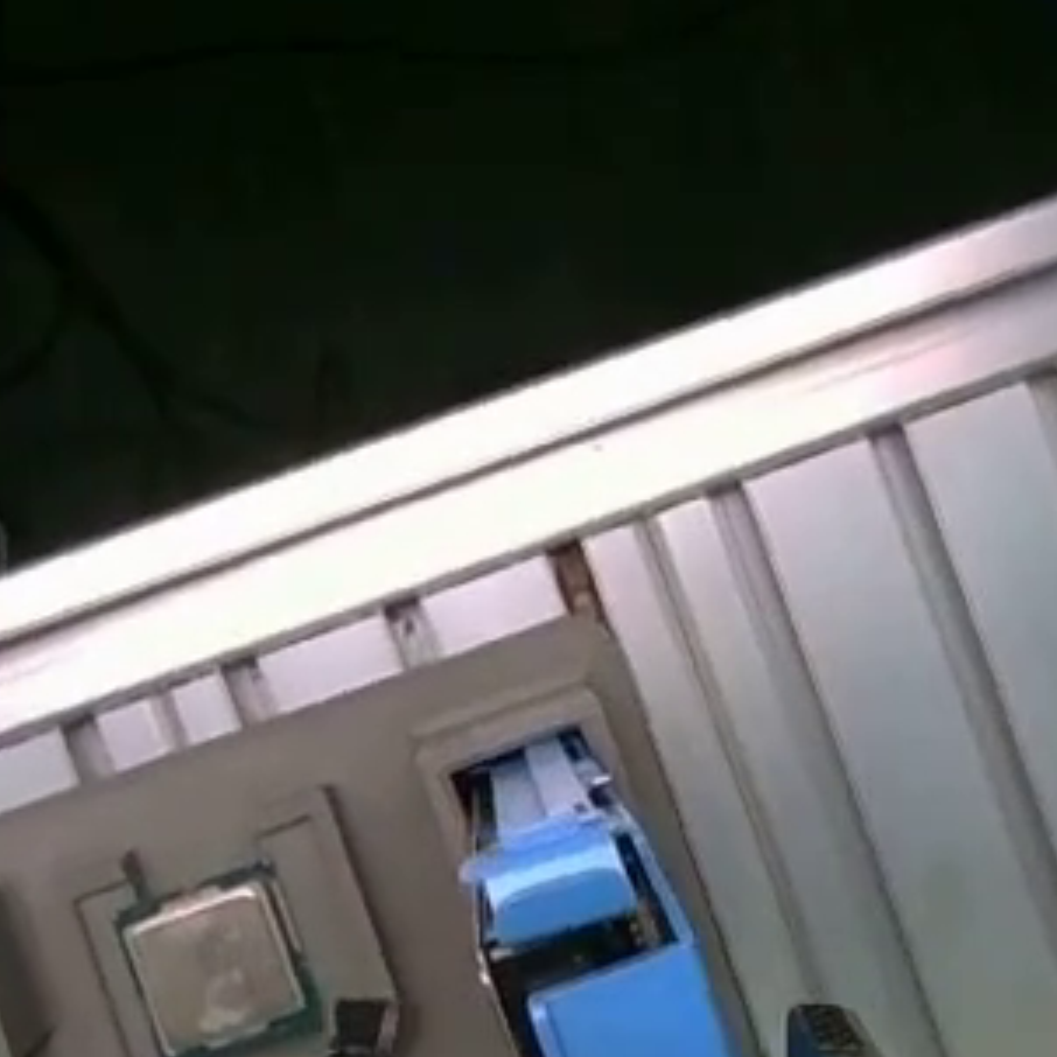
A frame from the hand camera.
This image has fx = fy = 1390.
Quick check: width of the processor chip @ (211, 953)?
3.4 cm
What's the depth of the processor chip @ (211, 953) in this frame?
30.0 cm
